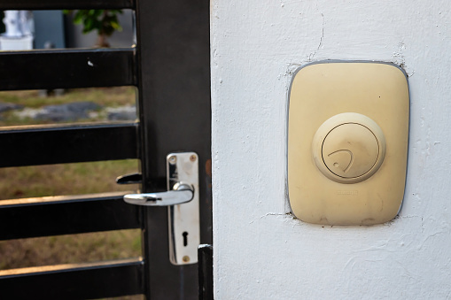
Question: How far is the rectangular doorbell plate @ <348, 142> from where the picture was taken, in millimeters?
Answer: 706 millimeters.

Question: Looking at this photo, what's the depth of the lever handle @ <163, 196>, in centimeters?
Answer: The depth is 95.0 centimeters.

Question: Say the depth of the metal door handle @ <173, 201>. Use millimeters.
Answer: Around 955 millimeters.

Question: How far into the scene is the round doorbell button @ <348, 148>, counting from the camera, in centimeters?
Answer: The camera is 70.6 centimeters from the round doorbell button @ <348, 148>.

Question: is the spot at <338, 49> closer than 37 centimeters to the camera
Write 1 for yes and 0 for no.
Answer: 0

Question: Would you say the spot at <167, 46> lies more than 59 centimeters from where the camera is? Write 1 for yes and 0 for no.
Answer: 1

